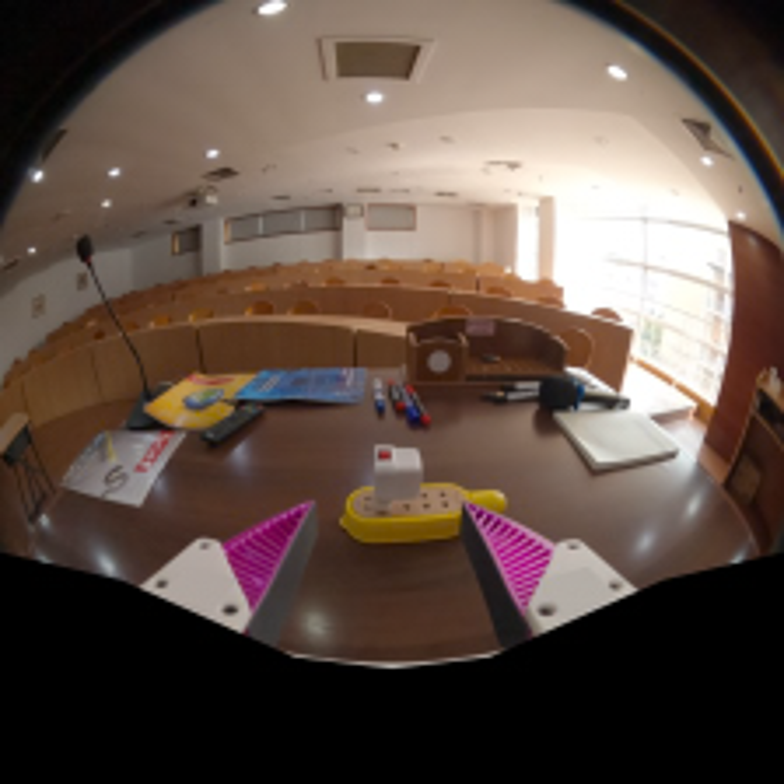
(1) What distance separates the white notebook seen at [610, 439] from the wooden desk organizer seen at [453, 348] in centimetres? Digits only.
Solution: 38.5
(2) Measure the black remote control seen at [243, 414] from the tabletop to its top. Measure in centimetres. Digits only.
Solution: 2.1
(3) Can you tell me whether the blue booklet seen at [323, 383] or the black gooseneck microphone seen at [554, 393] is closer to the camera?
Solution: black gooseneck microphone
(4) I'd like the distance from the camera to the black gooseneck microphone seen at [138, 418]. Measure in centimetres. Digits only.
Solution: 48.9
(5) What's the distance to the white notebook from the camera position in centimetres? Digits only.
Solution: 45.2
